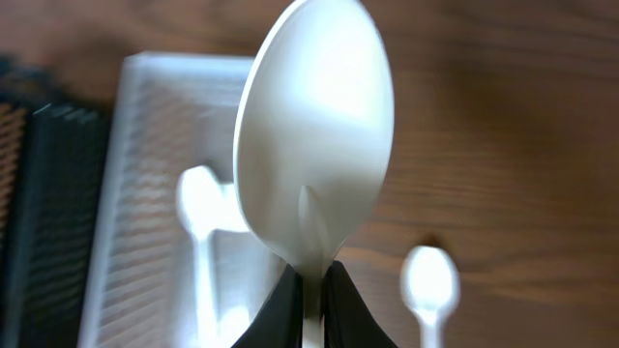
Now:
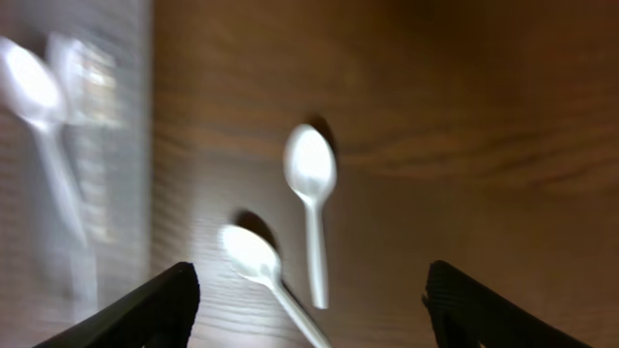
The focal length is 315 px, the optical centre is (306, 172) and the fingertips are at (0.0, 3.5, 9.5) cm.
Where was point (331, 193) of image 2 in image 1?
[453, 311]
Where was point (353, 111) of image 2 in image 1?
[473, 231]
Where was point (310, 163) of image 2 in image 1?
[429, 282]
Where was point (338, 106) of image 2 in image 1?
[457, 226]
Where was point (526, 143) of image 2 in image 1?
out of view
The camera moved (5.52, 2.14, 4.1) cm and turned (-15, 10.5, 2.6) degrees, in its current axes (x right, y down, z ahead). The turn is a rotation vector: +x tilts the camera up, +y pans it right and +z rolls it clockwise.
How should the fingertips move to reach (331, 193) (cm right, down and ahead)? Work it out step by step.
Same point in image 1: (453, 311)
Lens distortion: small
Without the rotation = (453, 311) rotated by (15, -10.5, -2.6) degrees = (383, 211)
Shift in x = 383 - 331 = 52 px
Pixels from centre = 383 - 306 = 77 px
Depth = (focal length · move right - pixels from centre · move ahead) / shift = (315 · 5.52 - 77 · 4.1) / 52 = (1738.8 - 315.7) / 52 = 1423.1 / 52 = 27.4 cm
Right of the camera = (x - centre x) · depth / focal length = (331 - 306) · 27.4 / 315 = 2.2 cm
Down from the camera = (y - centre y) · depth / focal length = (193 - 172) · 27.4 / 315 = 1.8 cm
From the fingertips = (right, down, depth) - fingertips = (2.2, 1.8, 27.4) - (0.0, 3.5, 9.5) = (2.2, -1.7, 17.9) cm
Between the fingers? no
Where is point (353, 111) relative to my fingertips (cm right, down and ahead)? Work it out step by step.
Same point in image 1: (473, 231)
Lens distortion: small
Without the rotation = (473, 231) rotated by (15, -10.5, -2.6) degrees = (404, 141)
Shift in x = 404 - 353 = 51 px
Pixels from centre = 404 - 306 = 98 px
Depth = (focal length · move right - pixels from centre · move ahead) / shift = (315 · 5.52 - 98 · 4.1) / 51 = (1738.8 - 401.8) / 51 = 1337 / 51 = 26.2 cm
Right of the camera = (x - centre x) · depth / focal length = (353 - 306) · 26.2 / 315 = 3.9 cm
Down from the camera = (y - centre y) · depth / focal length = (111 - 172) · 26.2 / 315 = -5.1 cm
From the fingertips = (right, down, depth) - fingertips = (3.9, -5.1, 26.2) - (0.0, 3.5, 9.5) = (3.9, -8.6, 16.7) cm
Between the fingers? no
